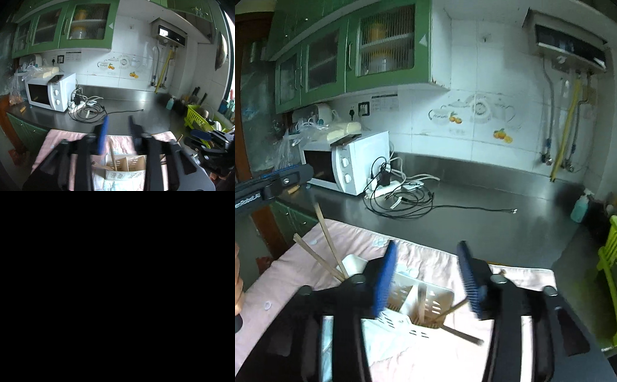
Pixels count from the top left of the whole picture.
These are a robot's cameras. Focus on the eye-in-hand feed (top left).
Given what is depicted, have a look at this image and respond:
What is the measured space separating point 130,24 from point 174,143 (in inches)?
38.71

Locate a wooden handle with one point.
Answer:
(112, 154)

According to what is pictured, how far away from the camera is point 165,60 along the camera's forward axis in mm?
871

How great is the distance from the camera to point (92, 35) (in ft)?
1.763

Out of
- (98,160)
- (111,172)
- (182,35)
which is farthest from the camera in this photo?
(182,35)

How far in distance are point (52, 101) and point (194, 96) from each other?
141.3cm

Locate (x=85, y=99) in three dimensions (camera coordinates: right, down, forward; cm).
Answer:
(-29.1, 4.1, 77.3)

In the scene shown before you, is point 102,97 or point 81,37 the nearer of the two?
point 81,37

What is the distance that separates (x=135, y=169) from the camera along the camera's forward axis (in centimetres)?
28.4

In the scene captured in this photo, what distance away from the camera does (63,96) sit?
56.3 centimetres

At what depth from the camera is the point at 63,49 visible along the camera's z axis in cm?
56.1

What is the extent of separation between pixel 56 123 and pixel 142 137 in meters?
0.616

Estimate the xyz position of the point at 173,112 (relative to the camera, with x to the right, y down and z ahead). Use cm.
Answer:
(60.2, 19.1, 84.7)

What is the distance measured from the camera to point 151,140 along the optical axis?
6.8 cm

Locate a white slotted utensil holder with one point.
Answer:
(126, 174)

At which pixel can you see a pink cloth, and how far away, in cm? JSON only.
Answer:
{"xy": [58, 139], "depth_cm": 35.8}

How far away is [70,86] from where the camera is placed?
664 mm

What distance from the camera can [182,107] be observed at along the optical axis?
0.795 meters

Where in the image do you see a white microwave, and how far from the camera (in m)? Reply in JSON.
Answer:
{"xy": [48, 94], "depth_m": 0.499}

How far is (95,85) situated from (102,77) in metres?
0.113

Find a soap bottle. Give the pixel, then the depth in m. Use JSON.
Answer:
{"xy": [170, 103], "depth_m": 0.884}

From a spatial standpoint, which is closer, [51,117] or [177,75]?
[51,117]

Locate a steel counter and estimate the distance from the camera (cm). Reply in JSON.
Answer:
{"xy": [139, 105], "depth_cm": 89.9}
